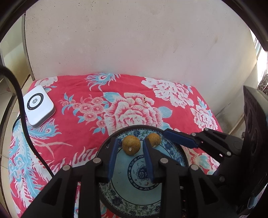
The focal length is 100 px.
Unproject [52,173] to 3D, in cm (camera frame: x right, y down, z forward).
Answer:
(-10.9, 8.1, 9.6)

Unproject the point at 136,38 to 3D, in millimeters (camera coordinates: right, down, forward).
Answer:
(15, -169, 180)

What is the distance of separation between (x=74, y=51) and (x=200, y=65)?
15.23 inches

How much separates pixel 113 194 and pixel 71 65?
0.262 meters

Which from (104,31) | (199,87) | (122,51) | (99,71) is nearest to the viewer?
(104,31)

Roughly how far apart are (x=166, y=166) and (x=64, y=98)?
0.665 ft

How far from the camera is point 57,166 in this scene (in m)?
0.105

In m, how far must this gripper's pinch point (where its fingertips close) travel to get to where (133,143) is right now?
0.006

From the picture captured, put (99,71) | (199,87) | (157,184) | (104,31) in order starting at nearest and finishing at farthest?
1. (157,184)
2. (104,31)
3. (99,71)
4. (199,87)

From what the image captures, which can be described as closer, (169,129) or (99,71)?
(169,129)

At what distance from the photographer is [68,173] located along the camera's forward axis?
5.8 cm

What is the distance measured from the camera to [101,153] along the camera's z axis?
3.56 inches

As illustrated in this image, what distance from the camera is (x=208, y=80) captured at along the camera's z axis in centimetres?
33.7

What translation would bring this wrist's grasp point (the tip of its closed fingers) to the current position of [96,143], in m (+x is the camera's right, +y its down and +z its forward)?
(-0.049, 0.007, 0.012)

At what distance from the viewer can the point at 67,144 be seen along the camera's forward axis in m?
0.130

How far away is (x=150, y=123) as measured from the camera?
187 mm

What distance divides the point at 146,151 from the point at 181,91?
272 mm

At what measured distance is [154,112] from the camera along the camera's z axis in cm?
20.8

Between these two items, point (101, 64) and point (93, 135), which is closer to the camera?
point (93, 135)

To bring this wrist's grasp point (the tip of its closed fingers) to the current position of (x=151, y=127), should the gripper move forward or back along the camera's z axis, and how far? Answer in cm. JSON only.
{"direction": "forward", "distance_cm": 3.6}

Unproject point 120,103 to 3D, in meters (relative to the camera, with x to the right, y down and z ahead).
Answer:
(-0.019, -0.022, 0.199)

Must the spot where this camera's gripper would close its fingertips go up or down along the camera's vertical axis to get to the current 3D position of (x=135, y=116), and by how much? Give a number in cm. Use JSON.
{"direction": "up", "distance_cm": 3.3}

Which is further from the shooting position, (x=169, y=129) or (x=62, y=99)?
(x=62, y=99)

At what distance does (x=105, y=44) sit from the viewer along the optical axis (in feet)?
0.580

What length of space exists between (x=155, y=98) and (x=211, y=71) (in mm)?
320

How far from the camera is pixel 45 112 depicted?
0.130 meters

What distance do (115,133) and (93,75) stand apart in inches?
6.30
